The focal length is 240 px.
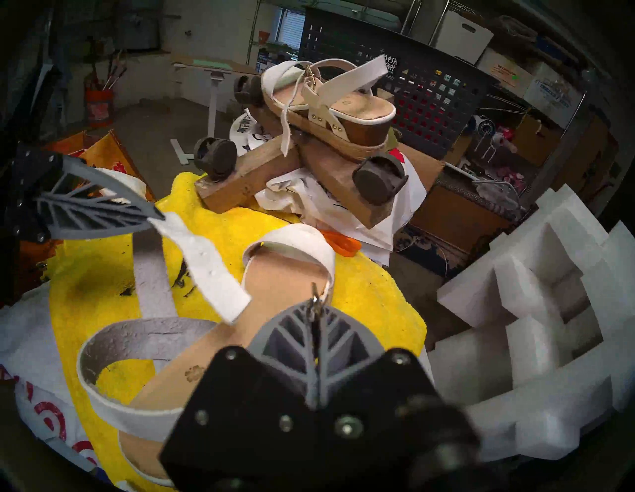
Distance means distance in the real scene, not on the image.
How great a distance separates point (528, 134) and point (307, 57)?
176.5 cm

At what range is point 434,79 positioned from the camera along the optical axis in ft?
1.63

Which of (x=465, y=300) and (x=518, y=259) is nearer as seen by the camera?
(x=518, y=259)

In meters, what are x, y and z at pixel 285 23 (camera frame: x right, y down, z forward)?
(-0.270, -2.008, 1.955)

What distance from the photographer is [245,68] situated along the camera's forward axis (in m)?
1.78

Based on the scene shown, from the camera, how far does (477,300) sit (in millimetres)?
950

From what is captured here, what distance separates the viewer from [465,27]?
3.979 feet

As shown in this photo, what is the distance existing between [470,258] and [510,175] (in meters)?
0.78

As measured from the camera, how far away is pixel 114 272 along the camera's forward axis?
7.40 inches

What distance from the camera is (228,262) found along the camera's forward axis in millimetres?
255

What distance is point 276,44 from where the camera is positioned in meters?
1.87

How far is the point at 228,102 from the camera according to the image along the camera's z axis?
8.317 ft

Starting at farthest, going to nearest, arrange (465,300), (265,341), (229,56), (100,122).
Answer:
(229,56) > (100,122) > (465,300) > (265,341)

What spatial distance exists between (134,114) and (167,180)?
4.414 feet

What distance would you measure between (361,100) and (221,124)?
2.66 m

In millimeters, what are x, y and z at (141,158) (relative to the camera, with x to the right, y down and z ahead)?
(-1360, -639, 1729)

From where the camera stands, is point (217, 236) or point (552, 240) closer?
point (217, 236)

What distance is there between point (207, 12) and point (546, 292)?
3.55m

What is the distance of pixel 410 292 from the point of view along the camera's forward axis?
1579 millimetres

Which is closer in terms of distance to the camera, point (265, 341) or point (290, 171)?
point (265, 341)

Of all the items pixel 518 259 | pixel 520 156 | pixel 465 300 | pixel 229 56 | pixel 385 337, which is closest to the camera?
pixel 385 337

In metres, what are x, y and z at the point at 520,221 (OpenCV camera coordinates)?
(1.403, -0.126, 1.464)

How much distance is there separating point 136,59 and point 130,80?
24.4cm
